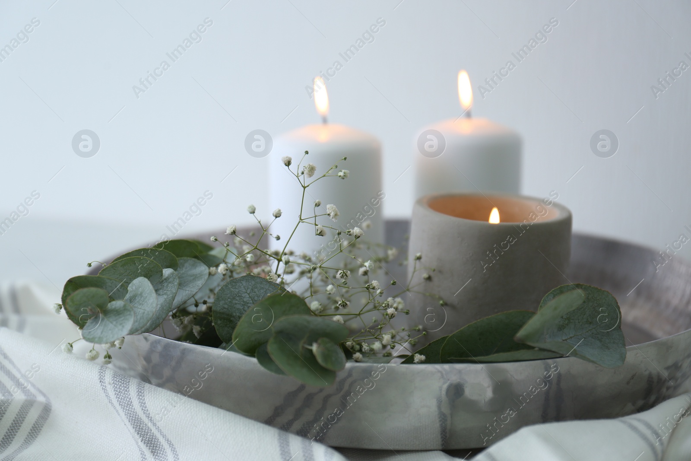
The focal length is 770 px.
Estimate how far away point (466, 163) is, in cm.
54.5
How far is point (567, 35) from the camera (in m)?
0.683
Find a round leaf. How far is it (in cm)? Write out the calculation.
Location: (238, 301)
Endpoints: (215, 325), (262, 277)
Apparent size = √((262 - 215)² + (325 - 277)²) = 67 px
True size ≈ 3.2 cm
Distance = focal length · true size / apparent size = 770 · 3.2 / 67 = 36.8 cm
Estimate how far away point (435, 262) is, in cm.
42.3
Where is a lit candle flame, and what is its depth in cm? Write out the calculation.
Location: (321, 97)
Endpoints: (318, 77), (324, 121)
Apparent size = √((324 - 318)² + (121 - 77)²) = 44 px
True size ≈ 3.2 cm
Distance = focal length · true size / apparent size = 770 · 3.2 / 44 = 56.0 cm
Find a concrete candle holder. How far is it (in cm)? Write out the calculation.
Location: (483, 257)
Endpoints: (412, 284), (571, 222)
Apparent size = √((571 - 412)² + (284 - 222)²) = 171 px
True size ≈ 9.2 cm
Distance = focal length · true size / apparent size = 770 · 9.2 / 171 = 41.4 cm
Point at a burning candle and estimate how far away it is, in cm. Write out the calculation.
Location: (330, 190)
Endpoints: (323, 81), (323, 255)
Apparent size = 255 - 81 = 174 px
True size ≈ 11.4 cm
Distance = focal length · true size / apparent size = 770 · 11.4 / 174 = 50.4 cm
